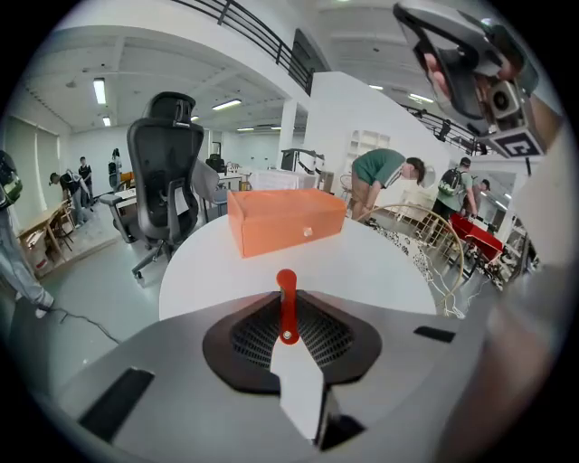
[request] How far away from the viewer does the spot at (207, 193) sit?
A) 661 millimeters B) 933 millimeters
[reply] B) 933 millimeters
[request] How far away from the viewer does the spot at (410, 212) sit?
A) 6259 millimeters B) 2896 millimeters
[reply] B) 2896 millimeters
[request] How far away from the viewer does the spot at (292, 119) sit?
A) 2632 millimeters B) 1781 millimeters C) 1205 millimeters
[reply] A) 2632 millimeters
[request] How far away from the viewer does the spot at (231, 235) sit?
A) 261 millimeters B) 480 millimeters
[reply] A) 261 millimeters
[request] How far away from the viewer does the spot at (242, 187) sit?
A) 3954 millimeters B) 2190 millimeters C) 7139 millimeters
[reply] B) 2190 millimeters
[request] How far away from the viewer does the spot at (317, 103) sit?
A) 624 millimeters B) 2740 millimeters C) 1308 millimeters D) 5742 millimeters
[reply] B) 2740 millimeters
